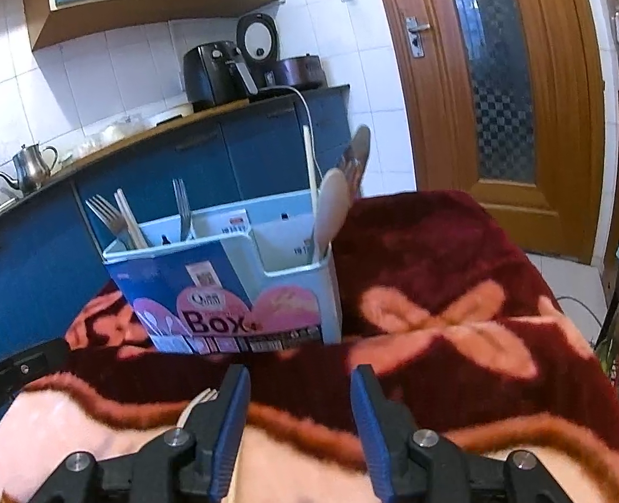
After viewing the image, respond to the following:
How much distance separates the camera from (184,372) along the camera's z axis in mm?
268

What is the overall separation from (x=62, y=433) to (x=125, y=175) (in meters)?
0.646

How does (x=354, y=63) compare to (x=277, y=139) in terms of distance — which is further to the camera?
(x=354, y=63)

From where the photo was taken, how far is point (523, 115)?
3.559ft

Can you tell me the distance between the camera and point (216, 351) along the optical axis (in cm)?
28.5

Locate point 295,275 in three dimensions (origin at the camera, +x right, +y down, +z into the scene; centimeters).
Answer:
(-1.0, 1.7, 24.1)

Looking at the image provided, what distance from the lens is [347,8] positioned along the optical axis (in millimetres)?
1239

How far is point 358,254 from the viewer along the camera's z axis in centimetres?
38.8

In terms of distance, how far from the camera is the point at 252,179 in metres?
1.074

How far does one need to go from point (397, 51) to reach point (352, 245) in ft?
3.971

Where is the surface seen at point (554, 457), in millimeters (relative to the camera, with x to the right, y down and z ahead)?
(143, 112, 130)

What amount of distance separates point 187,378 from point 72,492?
226 millimetres

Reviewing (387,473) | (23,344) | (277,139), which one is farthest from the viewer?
(277,139)

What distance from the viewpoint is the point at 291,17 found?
54.54 inches

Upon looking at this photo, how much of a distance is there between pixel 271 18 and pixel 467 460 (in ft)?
5.923

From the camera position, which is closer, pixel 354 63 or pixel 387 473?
pixel 387 473

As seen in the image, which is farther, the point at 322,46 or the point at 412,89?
the point at 322,46

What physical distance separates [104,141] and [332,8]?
112.9cm

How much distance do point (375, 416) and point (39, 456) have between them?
0.309 meters

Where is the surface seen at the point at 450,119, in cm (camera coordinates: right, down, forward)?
(58.3, -55.9, 126.2)

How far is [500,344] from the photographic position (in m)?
0.218

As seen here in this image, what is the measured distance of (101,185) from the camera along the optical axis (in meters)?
0.666

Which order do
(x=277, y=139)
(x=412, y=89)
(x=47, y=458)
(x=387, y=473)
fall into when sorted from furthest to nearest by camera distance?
(x=412, y=89)
(x=277, y=139)
(x=47, y=458)
(x=387, y=473)
